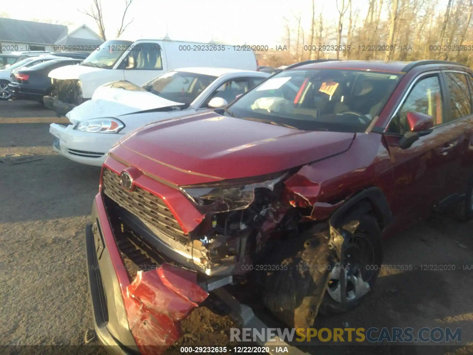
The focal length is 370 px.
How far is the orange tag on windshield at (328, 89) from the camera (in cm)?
362.1
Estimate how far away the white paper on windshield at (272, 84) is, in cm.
416.0
